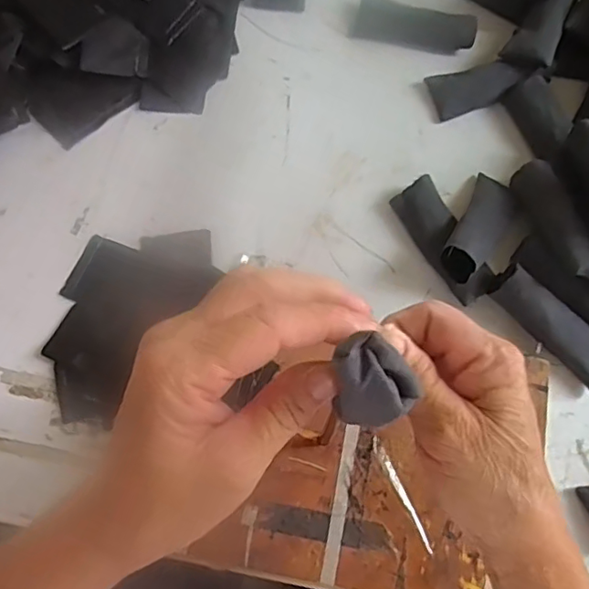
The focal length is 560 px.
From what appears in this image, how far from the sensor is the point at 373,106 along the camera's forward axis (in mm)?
505

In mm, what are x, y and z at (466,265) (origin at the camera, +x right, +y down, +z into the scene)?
(124, -21, 406)

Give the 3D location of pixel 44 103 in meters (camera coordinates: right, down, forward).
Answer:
(-0.213, -0.162, 0.479)

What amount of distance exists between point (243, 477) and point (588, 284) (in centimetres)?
33.5

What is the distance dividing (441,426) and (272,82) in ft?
1.259

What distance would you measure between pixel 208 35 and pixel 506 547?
18.14 inches

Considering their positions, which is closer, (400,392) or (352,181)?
(400,392)

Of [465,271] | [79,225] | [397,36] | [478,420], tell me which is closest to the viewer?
[478,420]

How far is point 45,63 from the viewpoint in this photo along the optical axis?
1.571ft

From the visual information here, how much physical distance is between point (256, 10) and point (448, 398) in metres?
0.443

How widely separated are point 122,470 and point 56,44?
1.399ft

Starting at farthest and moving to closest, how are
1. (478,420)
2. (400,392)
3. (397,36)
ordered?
1. (397,36)
2. (478,420)
3. (400,392)

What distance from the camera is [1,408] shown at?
403mm

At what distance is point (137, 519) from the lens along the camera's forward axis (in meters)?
0.186

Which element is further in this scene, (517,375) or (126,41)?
(126,41)

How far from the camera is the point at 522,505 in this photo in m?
0.215

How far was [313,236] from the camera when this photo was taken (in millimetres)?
457

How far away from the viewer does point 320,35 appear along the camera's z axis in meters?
0.531

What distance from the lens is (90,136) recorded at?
482 mm

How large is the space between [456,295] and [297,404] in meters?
0.262

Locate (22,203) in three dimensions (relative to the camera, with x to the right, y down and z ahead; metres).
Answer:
(-0.223, -0.075, 0.460)

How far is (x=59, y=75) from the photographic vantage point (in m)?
0.480

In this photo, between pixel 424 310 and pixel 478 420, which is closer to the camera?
pixel 478 420
